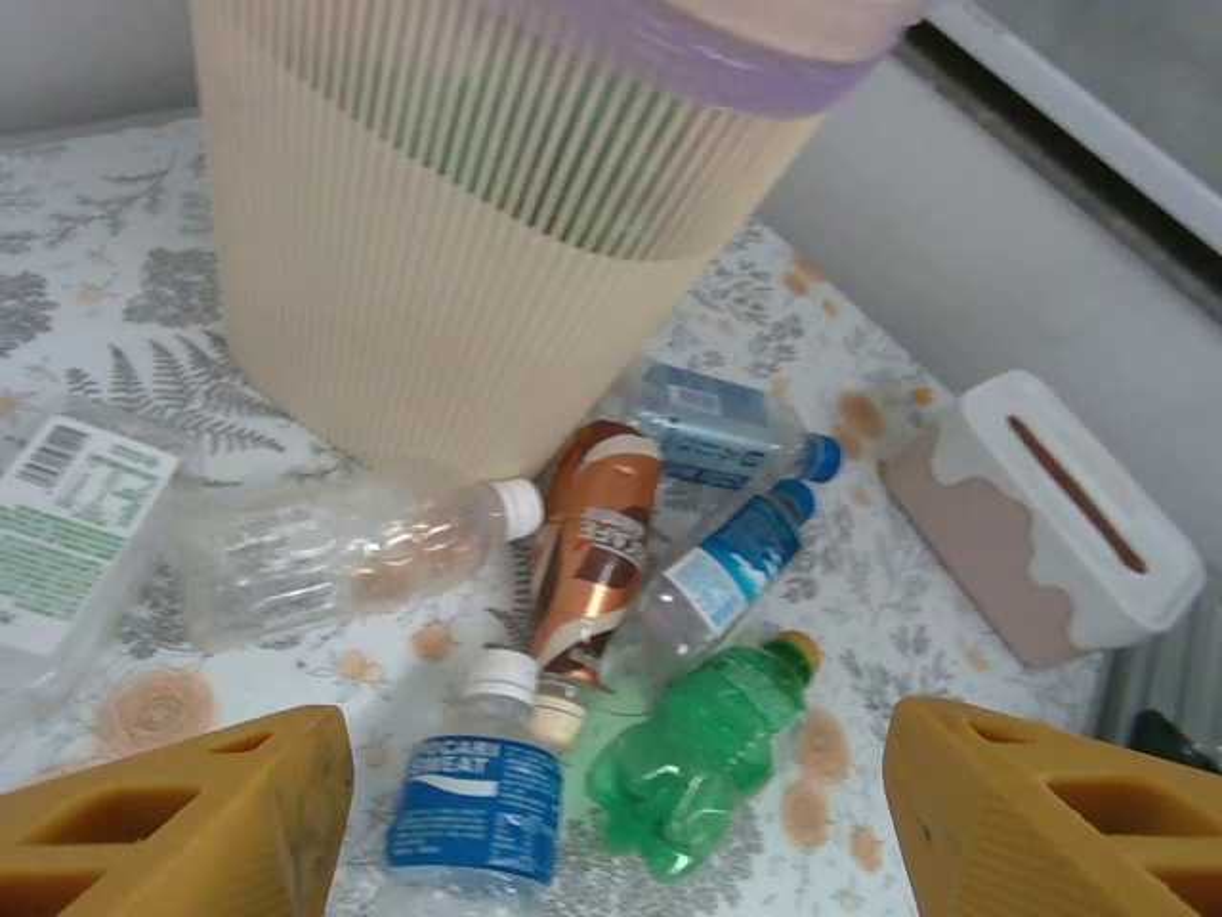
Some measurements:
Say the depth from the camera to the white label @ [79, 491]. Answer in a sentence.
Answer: The depth is 29.7 centimetres.
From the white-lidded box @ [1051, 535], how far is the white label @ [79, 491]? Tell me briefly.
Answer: Roughly 52.1 centimetres in a straight line.
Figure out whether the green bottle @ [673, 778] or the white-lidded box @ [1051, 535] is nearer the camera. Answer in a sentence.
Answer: The green bottle is the nearer one.
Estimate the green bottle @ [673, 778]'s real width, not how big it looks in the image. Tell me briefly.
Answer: Roughly 5.7 centimetres.
